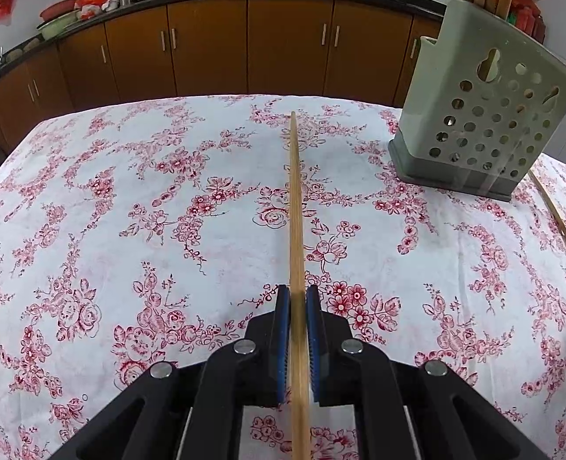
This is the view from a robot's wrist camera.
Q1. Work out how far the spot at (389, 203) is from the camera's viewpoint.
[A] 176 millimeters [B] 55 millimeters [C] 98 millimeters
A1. A

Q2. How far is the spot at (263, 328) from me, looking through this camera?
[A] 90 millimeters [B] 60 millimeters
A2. A

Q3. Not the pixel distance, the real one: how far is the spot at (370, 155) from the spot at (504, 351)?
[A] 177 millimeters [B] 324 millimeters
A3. A

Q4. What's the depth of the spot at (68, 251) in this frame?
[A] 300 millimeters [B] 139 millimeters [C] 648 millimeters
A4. B

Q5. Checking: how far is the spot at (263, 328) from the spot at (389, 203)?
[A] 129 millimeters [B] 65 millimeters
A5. A

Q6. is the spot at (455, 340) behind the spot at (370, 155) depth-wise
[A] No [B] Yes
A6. A

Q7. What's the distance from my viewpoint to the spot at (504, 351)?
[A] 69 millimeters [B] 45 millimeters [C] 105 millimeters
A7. C

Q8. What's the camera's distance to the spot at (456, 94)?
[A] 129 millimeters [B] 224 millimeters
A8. A

